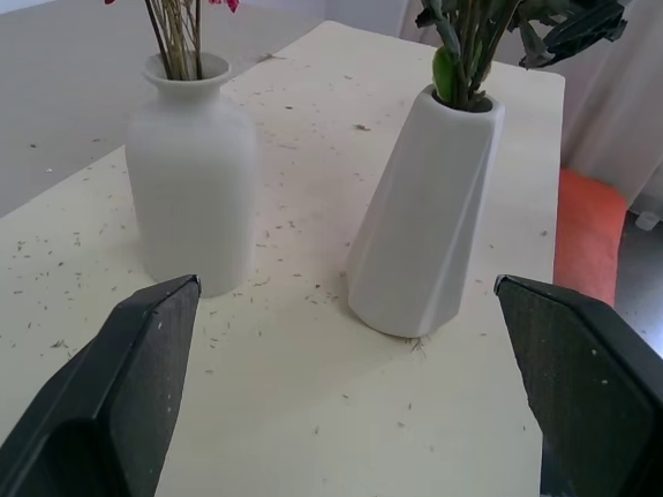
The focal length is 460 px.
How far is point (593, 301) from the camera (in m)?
0.078
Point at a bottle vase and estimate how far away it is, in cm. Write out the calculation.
Location: (188, 171)
Opposite edges: (128, 174), (256, 174)
Apparent size = 256 − 128 = 128 px
Actual size ≈ 7.0 cm
Distance = focal length × actual size ÷ apparent size = 460 × 7.0 ÷ 128 = 25.2 cm
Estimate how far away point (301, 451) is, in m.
0.230
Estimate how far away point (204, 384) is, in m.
0.253
